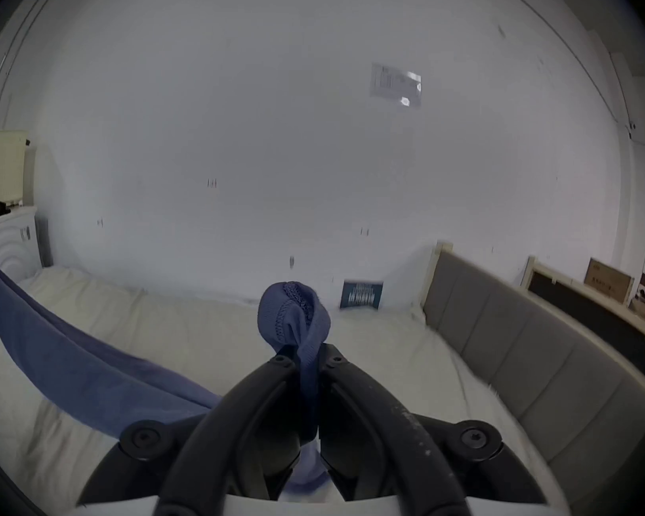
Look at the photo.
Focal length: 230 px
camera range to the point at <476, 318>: 0.575 meters
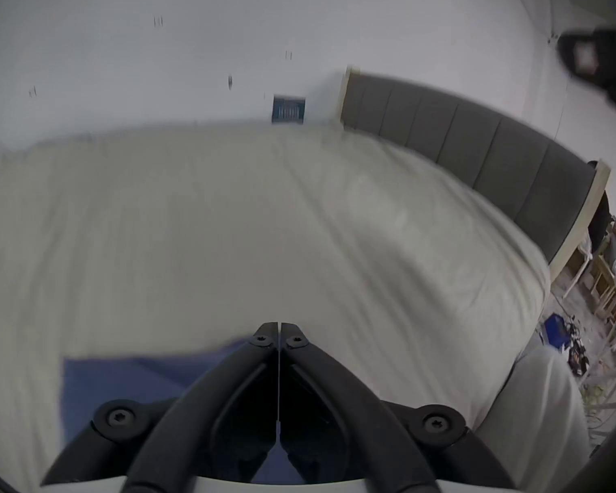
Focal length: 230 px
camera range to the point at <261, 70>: 0.829 meters
